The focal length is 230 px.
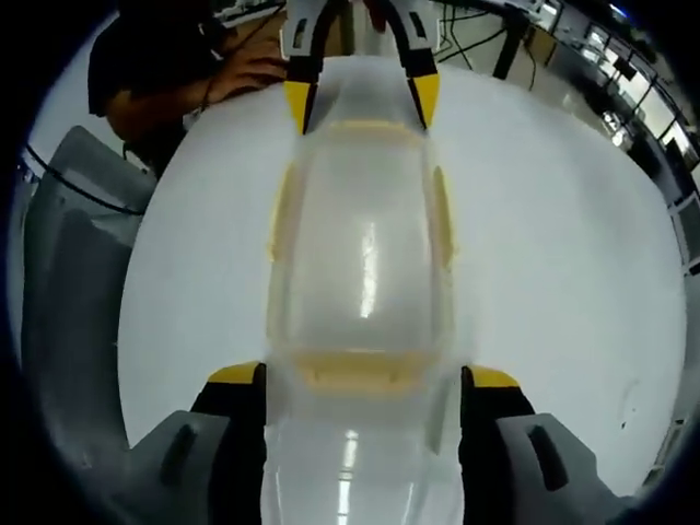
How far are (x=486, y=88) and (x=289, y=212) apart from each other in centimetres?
31.0

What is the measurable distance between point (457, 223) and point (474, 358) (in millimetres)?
91

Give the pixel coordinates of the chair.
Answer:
[66, 252]

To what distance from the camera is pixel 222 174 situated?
0.573ft

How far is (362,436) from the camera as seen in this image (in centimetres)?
11.2

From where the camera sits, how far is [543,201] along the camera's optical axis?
0.508ft

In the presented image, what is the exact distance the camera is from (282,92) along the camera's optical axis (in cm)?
21.2

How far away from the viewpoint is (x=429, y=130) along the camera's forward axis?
17.8 cm

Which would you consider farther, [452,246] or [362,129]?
[362,129]

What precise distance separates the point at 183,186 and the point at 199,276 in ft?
0.363

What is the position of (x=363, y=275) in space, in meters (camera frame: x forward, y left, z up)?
(0.142, -0.002, -0.005)

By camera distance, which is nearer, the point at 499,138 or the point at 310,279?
the point at 310,279

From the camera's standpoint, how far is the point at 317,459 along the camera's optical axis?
0.352 ft

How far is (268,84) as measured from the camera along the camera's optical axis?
0.222 m

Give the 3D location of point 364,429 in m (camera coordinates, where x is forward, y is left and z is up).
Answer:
(0.114, -0.003, -0.097)

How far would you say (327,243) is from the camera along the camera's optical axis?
149 millimetres

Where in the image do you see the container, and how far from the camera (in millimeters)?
[360, 252], 146 millimeters

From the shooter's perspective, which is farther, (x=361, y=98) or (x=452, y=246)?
(x=361, y=98)

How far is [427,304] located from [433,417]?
7.2cm
